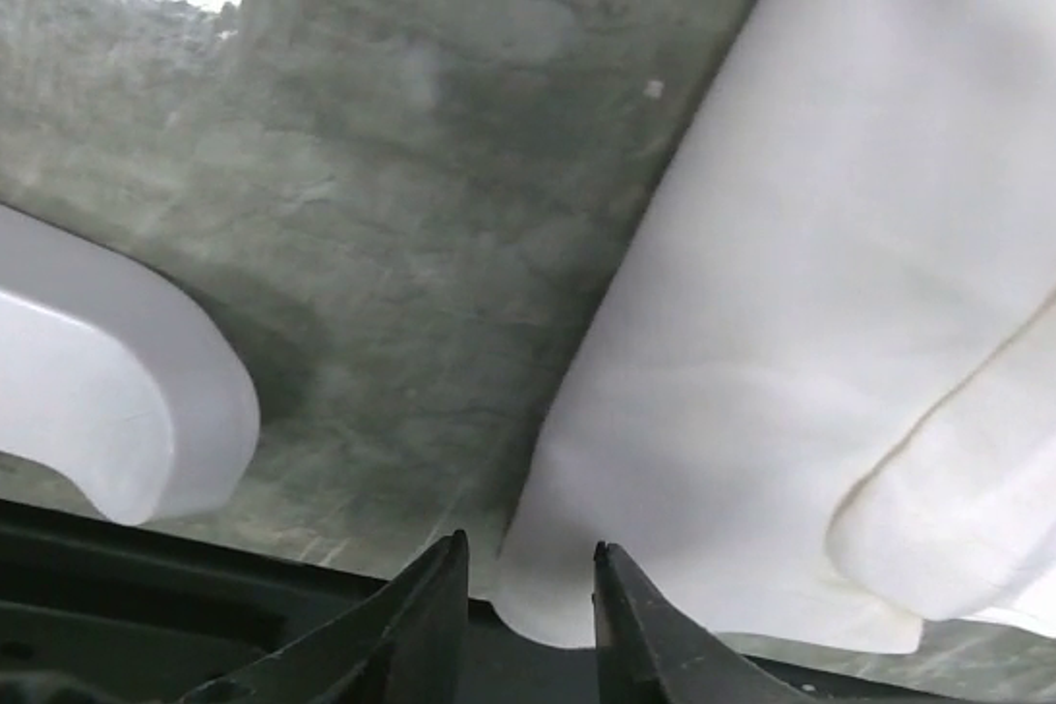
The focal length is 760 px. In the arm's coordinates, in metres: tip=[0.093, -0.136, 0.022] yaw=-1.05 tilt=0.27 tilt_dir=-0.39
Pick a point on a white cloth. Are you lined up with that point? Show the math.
White cloth: pixel (900, 171)
Spot straight below the gripper: (519, 510)
Gap right in the picture: about 0.068 m
Gap up in the picture: about 0.065 m
Picture right, in the arm's axes = (cos(yaw), sin(yaw)) = (cos(-1.05), sin(-1.05)) = (0.498, -0.867)
Picture up, in the arm's axes = (-sin(yaw), cos(yaw)) = (0.867, 0.498)
Move = gap right * picture right + gap up * picture up = 0.068 * (0.498, -0.867) + 0.065 * (0.867, 0.498) = (0.090, -0.027) m
New position = tip + move = (0.093, -0.136) + (0.090, -0.027) = (0.183, -0.163) m
Length of the move = sqrt(0.090^2 + (-0.027)^2) = 0.094 m
Lined up (within 0.02 m)? 0.094 >= 0.02, so no
